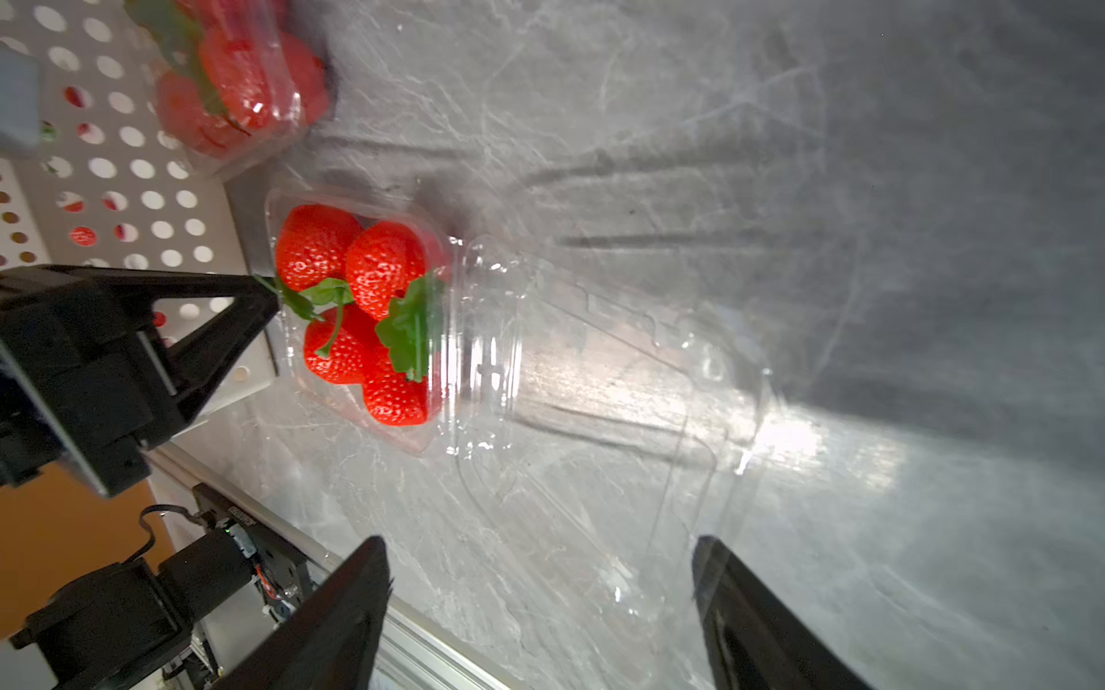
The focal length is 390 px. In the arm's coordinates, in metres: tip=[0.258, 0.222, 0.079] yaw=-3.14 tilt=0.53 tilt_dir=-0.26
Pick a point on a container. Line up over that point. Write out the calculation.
Container: at (596, 420)
Spot straight below the gripper: (628, 424)
Gap right in the picture ≈ -0.013 m
Gap up in the picture ≈ -0.002 m
Picture right, in the arm's axes = (cos(yaw), sin(yaw)) = (cos(-3.14), sin(-3.14)) = (-1.000, -0.002)
Picture up, in the arm's axes = (-sin(yaw), cos(yaw)) = (0.002, -1.000)
Move = gap right × picture right + gap up × picture up = -0.013 × (-1.000, -0.002) + (-0.002) × (0.002, -1.000) = (0.013, 0.002) m
New position = tip + move = (0.258, 0.222) + (0.013, 0.002) = (0.271, 0.224) m
Length of the move = √(0.013² + 0.002²) = 0.013 m
Already lined up (within 0.02 m)? 0.013 < 0.02, so yes
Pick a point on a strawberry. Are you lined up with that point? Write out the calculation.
Strawberry: at (320, 231)
Spot straight below the gripper: (628, 424)
Gap right in the picture ≈ -0.131 m
Gap up in the picture ≈ 0.064 m
Picture right, in the arm's axes = (cos(yaw), sin(yaw)) = (cos(-3.14), sin(-3.14)) = (-1.000, -0.002)
Picture up, in the arm's axes = (-sin(yaw), cos(yaw)) = (0.002, -1.000)
Move = gap right × picture right + gap up × picture up = -0.131 × (-1.000, -0.002) + 0.064 × (0.002, -1.000) = (0.131, -0.064) m
New position = tip + move = (0.258, 0.222) + (0.131, -0.064) = (0.389, 0.158) m
Length of the move = √(0.131² + (-0.064)²) = 0.146 m
Lined up (within 0.02 m)? 0.146 ≥ 0.02, so no
